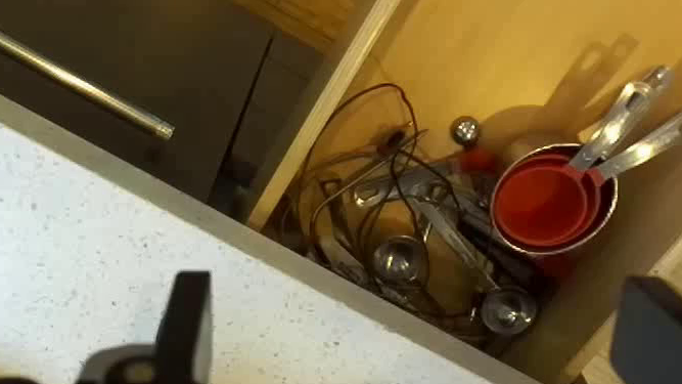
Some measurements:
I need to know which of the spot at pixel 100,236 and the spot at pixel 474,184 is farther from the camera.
spot at pixel 474,184
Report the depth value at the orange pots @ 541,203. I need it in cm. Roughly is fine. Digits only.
57
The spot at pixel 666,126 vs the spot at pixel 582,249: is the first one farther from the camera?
No.
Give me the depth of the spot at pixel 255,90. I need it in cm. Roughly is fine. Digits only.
82
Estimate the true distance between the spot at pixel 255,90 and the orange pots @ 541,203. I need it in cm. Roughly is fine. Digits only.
37
